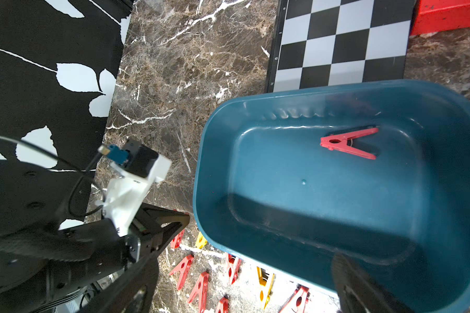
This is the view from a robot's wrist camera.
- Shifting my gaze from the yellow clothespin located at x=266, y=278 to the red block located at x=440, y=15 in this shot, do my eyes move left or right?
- right
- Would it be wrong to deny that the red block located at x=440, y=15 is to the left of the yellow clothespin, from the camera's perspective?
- no
